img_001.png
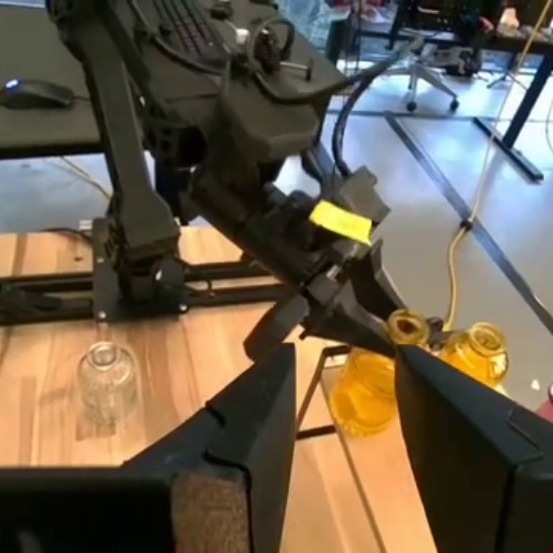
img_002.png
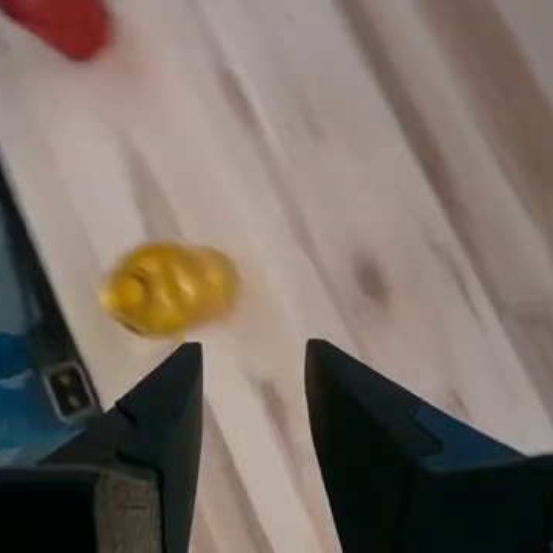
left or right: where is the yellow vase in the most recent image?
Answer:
left
